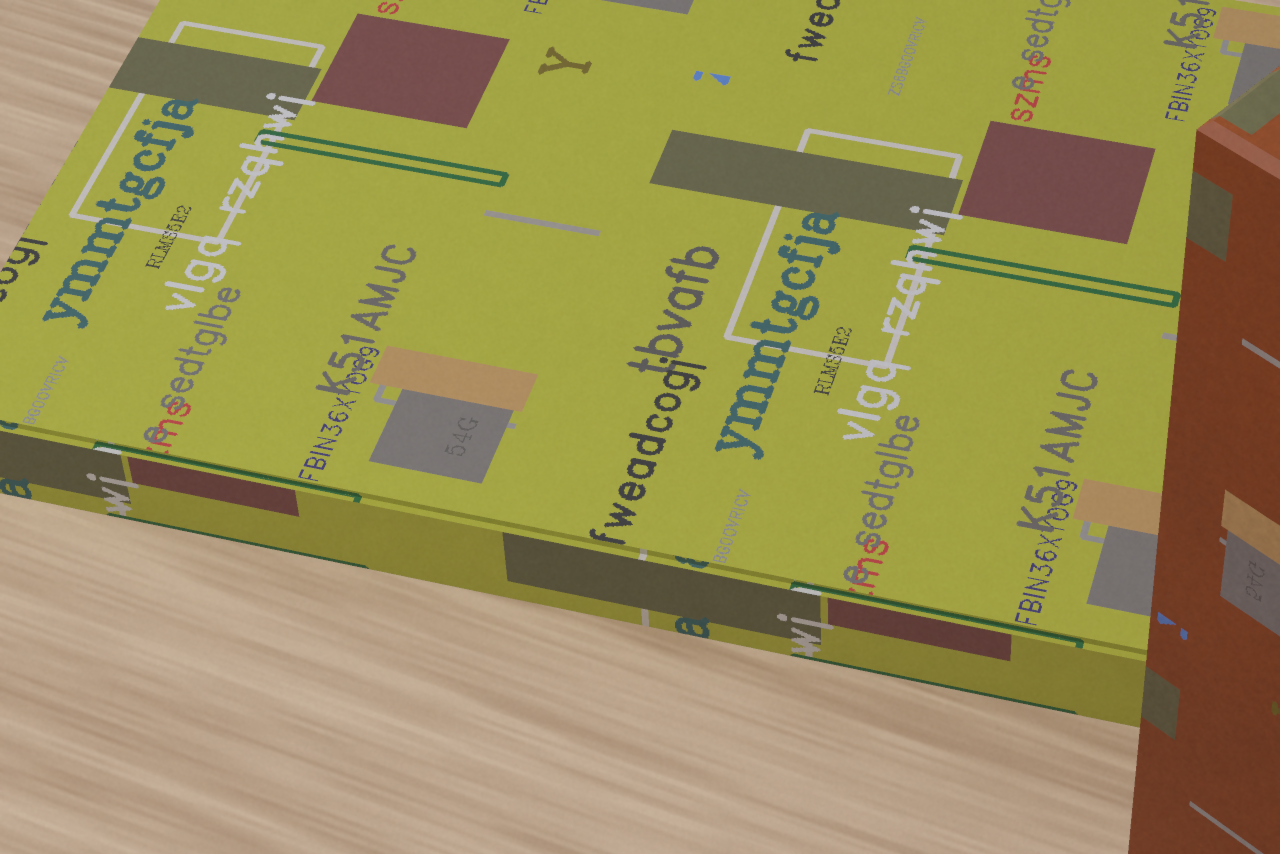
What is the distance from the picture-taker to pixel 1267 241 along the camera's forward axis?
0.258 metres

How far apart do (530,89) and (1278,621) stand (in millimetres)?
260

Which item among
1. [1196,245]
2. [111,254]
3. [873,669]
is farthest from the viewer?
[111,254]

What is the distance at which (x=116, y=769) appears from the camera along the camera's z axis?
46.4 centimetres

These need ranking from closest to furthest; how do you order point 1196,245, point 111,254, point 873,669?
point 1196,245 → point 873,669 → point 111,254

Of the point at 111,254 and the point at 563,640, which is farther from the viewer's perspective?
the point at 111,254

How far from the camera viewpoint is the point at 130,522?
492 millimetres

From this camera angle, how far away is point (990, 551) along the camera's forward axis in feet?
1.521

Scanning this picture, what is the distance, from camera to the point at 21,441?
1.598 ft

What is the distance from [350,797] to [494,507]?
0.042 m

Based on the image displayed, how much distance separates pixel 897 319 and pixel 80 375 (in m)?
0.110

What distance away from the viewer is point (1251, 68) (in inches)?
20.61

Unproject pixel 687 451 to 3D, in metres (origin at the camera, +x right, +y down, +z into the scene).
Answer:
(0.006, 0.003, 0.478)

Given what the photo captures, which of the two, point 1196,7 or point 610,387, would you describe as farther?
point 1196,7

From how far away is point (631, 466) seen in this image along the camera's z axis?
0.476 meters

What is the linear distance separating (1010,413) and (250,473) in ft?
0.328

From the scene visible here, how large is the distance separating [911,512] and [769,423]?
2.4 cm

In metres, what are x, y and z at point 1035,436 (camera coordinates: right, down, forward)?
(0.052, 0.001, 0.477)

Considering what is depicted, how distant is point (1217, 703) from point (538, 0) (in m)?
0.266

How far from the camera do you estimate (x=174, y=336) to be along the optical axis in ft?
1.627

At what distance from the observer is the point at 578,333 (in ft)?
1.618

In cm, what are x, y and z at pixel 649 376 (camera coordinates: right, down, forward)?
(0.1, -0.7, 48.7)
